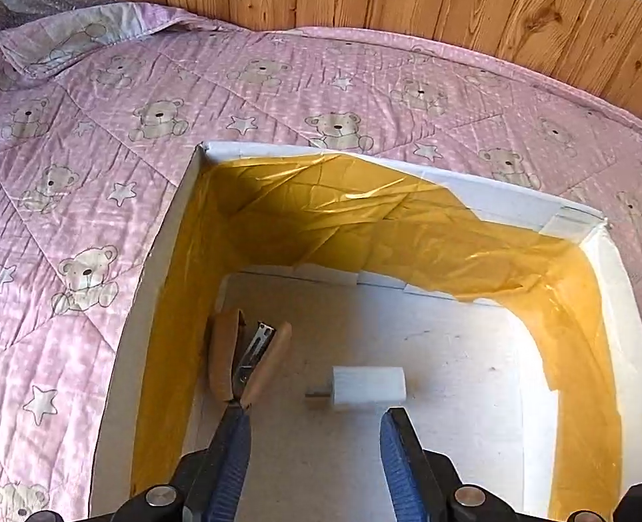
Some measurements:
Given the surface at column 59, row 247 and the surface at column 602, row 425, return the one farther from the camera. the surface at column 59, row 247
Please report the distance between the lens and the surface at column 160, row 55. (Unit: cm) 44.1 centimetres
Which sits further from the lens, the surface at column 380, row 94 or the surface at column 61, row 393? the surface at column 380, row 94
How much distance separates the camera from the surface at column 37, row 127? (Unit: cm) 36.2 centimetres
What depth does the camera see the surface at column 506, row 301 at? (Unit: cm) 27.8 centimetres
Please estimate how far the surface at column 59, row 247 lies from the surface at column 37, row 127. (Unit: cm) 18.6 centimetres
